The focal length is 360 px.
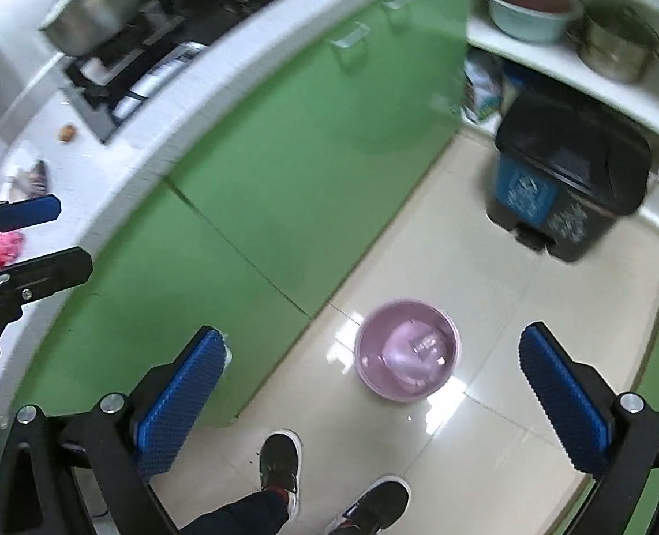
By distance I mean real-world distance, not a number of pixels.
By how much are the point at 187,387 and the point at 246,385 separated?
2.856ft

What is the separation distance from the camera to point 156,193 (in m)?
0.380

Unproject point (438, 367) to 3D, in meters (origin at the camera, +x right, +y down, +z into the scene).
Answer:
(0.263, 0.252, 0.826)

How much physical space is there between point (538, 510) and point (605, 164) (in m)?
0.931

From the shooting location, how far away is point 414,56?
0.640 meters

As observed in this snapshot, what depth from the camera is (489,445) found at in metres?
0.798

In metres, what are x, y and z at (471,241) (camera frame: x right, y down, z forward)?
(0.434, -0.076, 1.030)

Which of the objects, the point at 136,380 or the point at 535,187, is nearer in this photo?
the point at 136,380

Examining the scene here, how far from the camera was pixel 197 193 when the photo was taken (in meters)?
0.434

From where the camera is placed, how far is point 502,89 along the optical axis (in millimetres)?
951

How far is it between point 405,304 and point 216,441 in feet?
2.427

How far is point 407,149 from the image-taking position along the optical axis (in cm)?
88.3

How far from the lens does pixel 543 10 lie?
0.698 metres

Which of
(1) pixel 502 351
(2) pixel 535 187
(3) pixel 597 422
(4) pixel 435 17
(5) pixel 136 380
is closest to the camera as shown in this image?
(3) pixel 597 422

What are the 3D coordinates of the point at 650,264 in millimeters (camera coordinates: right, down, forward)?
(1061, 25, 826)

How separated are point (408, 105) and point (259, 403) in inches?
35.77

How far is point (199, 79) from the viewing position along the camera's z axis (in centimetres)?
36.9

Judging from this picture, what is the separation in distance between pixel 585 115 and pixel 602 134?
0.074 metres

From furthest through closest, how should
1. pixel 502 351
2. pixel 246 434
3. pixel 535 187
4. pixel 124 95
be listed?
1. pixel 246 434
2. pixel 502 351
3. pixel 535 187
4. pixel 124 95

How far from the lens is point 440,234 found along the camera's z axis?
1062mm

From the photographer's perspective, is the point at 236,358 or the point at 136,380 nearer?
the point at 136,380

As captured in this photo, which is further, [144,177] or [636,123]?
[636,123]

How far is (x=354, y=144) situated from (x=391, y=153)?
0.611 ft
